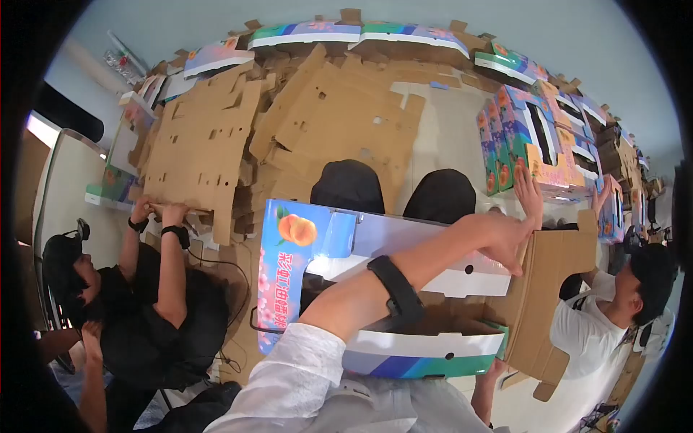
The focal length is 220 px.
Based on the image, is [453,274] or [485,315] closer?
[453,274]

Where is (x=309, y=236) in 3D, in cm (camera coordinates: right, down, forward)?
(-5.5, 2.6, 28.0)

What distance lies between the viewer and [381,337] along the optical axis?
271 millimetres

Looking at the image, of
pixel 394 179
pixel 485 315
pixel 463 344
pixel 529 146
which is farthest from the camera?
pixel 394 179

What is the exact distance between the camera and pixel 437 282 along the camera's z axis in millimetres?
285

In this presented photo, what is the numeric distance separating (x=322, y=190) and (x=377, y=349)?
0.960ft

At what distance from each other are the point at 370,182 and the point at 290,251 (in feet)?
0.626

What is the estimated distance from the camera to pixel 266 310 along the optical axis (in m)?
0.284

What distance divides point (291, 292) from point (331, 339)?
10.7 cm

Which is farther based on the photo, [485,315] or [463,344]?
[485,315]

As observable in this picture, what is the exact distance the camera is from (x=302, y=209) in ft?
0.922

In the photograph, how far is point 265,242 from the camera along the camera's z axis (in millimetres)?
286

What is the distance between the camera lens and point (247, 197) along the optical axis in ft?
2.447

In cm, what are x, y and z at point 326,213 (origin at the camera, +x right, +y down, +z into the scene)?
(-3.3, -0.4, 28.0)

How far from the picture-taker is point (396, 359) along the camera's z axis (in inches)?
10.67

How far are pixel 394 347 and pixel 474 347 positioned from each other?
0.130 metres

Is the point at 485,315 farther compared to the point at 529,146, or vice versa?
the point at 529,146

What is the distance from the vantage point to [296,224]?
281 millimetres

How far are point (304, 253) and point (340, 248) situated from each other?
0.163 ft

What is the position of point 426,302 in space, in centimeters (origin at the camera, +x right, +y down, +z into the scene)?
(13.4, 15.5, 36.2)

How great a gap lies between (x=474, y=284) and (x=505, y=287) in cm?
6.8

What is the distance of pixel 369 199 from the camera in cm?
38.6

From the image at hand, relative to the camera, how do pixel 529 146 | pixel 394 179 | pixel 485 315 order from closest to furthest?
pixel 485 315, pixel 529 146, pixel 394 179
